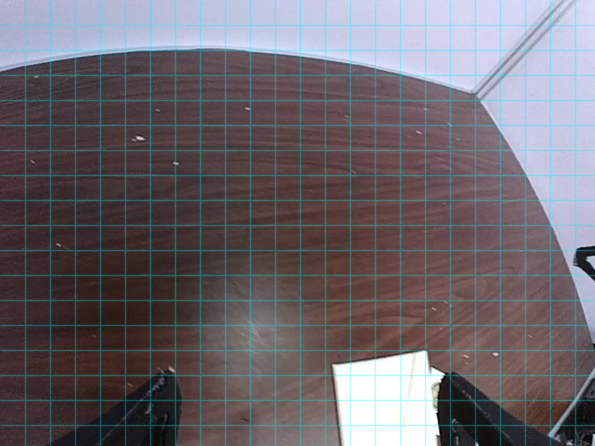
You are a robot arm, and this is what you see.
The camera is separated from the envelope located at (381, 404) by 10 inches.
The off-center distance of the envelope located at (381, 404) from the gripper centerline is 3 inches right.
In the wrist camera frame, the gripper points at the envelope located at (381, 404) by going down.
